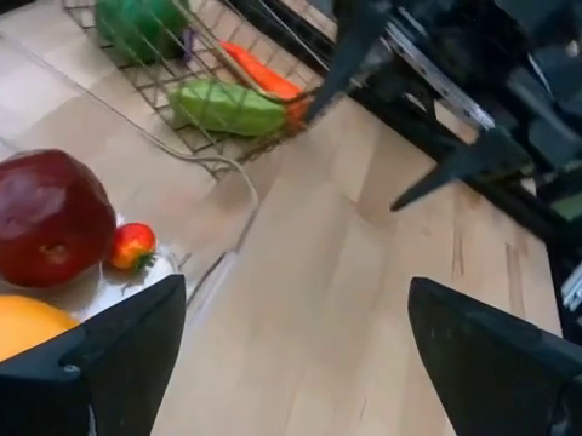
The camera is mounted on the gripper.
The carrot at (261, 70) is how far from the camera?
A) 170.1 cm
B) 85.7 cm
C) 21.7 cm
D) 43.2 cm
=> D) 43.2 cm
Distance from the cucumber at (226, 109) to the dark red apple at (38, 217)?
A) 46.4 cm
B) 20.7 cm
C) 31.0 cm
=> B) 20.7 cm
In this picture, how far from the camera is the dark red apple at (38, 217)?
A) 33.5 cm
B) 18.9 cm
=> B) 18.9 cm
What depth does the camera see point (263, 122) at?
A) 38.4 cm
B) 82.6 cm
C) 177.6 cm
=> A) 38.4 cm
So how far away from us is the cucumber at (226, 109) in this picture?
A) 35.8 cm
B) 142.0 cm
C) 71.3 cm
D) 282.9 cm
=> A) 35.8 cm
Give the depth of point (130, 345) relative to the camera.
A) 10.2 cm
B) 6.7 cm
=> B) 6.7 cm
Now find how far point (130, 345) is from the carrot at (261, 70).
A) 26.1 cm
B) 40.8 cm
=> B) 40.8 cm
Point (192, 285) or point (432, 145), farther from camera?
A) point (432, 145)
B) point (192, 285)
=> A) point (432, 145)
